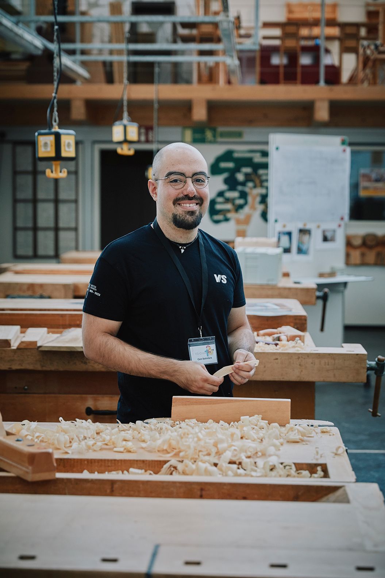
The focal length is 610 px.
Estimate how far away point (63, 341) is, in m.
2.762
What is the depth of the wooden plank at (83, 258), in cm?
584.4
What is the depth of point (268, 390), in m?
2.928
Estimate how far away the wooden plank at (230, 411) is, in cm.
170.0
